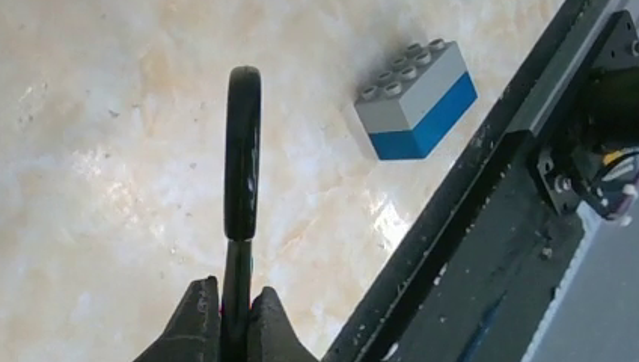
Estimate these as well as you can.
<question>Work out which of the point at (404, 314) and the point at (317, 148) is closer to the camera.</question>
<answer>the point at (317, 148)</answer>
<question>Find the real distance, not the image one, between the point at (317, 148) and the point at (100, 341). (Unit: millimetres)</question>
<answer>155 mm</answer>
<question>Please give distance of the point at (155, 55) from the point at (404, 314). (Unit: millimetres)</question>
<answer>227 mm</answer>
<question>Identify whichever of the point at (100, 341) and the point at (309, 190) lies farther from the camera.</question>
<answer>the point at (309, 190)</answer>
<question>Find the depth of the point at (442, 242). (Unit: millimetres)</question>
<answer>449 mm</answer>
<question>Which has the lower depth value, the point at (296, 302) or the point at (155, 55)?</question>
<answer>the point at (155, 55)</answer>
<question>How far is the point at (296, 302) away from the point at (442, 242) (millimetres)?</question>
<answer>141 mm</answer>
